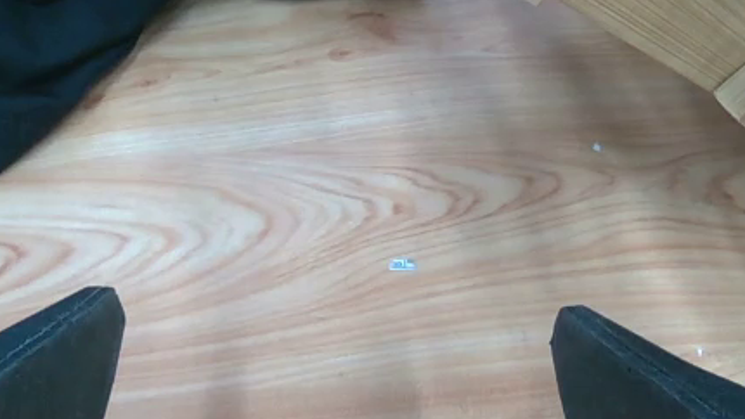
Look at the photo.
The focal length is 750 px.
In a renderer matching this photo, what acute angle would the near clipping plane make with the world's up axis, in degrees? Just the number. 58
